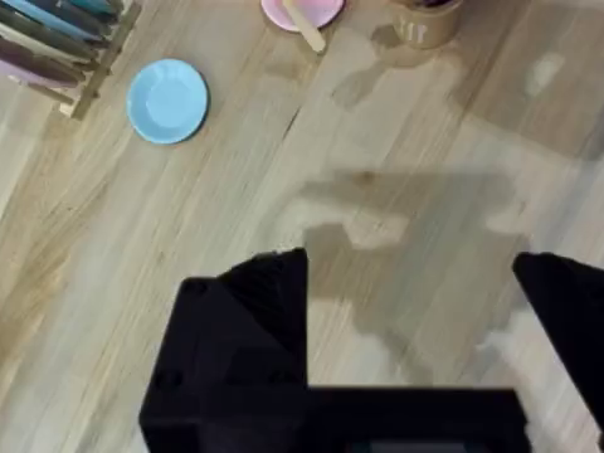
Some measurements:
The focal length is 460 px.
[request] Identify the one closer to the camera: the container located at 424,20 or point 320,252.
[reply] container located at 424,20
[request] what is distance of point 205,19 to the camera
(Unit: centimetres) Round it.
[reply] 44
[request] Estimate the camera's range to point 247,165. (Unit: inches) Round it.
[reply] 17
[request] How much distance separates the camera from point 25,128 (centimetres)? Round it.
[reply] 47
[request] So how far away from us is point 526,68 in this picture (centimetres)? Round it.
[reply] 38
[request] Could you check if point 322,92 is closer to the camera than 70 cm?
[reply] Yes.
